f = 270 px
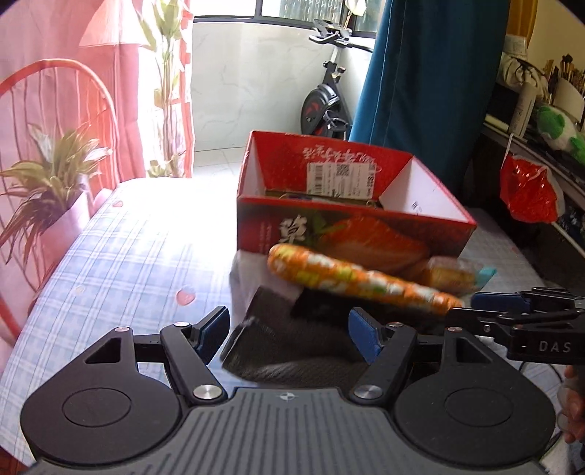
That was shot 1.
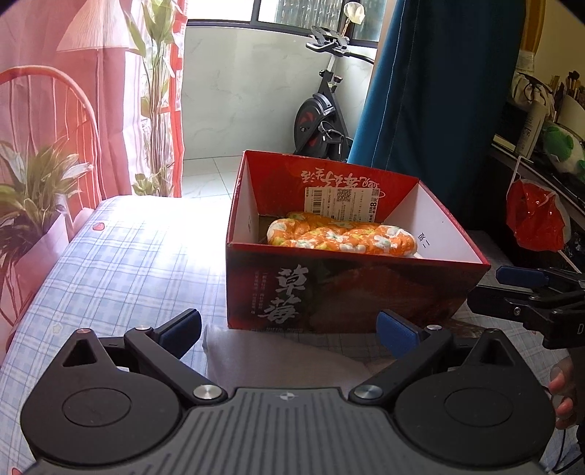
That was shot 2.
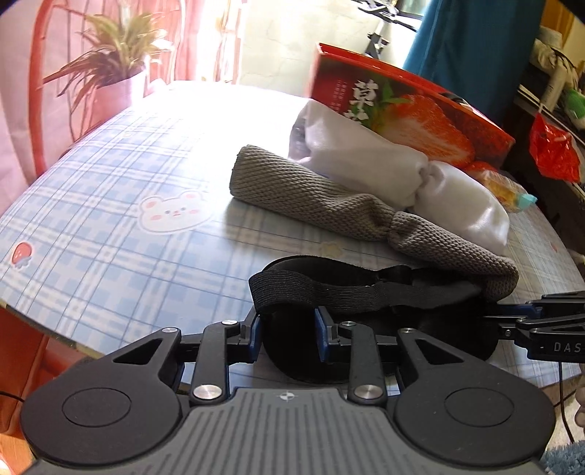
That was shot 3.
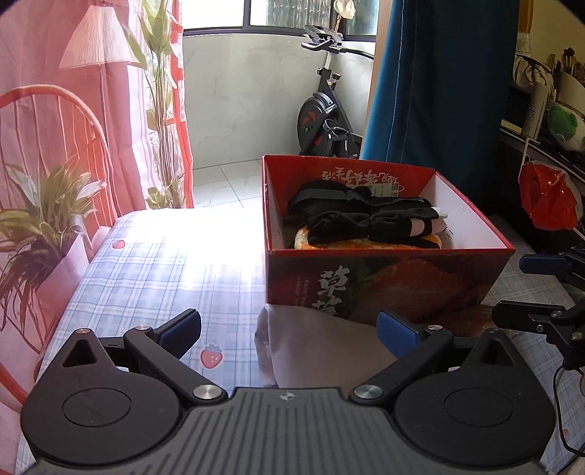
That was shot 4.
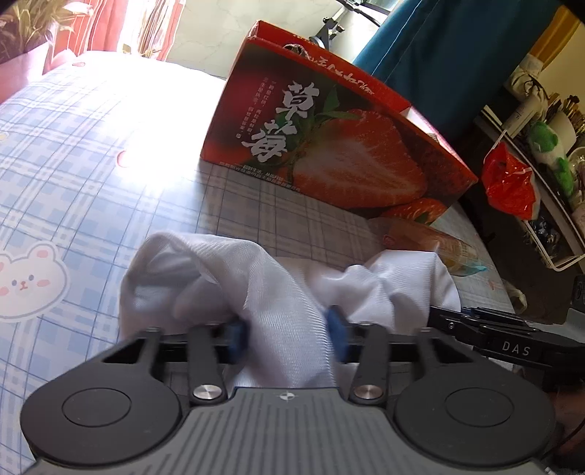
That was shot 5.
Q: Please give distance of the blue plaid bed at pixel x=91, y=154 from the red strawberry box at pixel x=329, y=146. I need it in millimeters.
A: I get 221 millimeters.
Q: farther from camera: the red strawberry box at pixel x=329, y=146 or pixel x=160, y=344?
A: The red strawberry box at pixel x=329, y=146.
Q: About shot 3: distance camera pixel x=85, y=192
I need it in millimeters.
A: 212 millimeters, roughly.
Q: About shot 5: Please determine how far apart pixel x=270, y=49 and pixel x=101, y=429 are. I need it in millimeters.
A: Around 234 millimeters, point to point.
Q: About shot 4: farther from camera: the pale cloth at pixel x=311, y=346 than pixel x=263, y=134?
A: nope
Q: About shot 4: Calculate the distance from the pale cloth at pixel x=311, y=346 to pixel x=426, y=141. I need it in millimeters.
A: I get 465 millimeters.
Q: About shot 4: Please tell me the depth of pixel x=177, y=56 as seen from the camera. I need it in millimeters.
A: Roughly 656 millimeters.
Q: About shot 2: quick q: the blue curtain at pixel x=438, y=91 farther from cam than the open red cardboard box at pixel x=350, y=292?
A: yep
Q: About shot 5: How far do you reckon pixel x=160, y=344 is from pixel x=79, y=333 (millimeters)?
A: approx 83 millimeters
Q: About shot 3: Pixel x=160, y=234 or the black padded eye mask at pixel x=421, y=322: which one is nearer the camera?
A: The black padded eye mask at pixel x=421, y=322 sits closer.
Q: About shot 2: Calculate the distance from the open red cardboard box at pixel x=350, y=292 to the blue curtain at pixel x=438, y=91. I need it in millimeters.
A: That's roughly 425 millimeters.
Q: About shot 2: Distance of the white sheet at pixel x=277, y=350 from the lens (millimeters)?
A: Depth: 227 millimeters.
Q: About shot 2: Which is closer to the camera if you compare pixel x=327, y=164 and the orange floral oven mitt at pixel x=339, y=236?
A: Pretty sure it's the orange floral oven mitt at pixel x=339, y=236.
